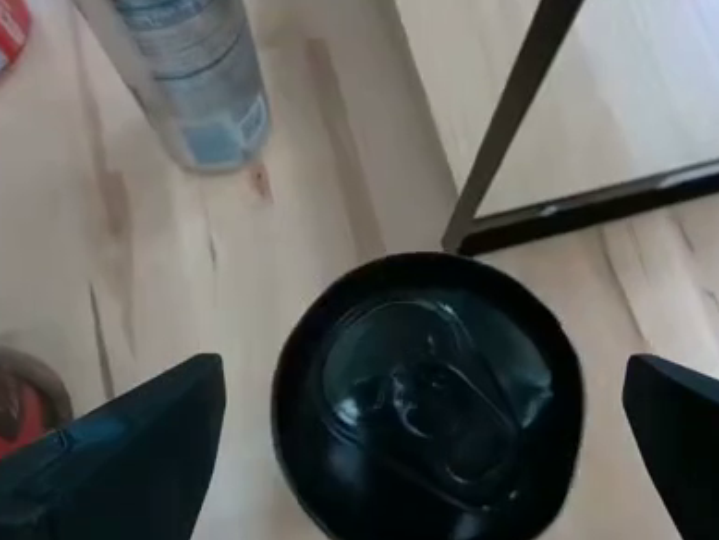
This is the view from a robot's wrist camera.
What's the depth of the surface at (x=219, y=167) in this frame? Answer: approximately 276mm
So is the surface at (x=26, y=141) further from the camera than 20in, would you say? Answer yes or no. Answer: no
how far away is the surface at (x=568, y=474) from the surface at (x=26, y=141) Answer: approximately 286mm
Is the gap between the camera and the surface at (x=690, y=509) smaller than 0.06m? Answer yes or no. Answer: no
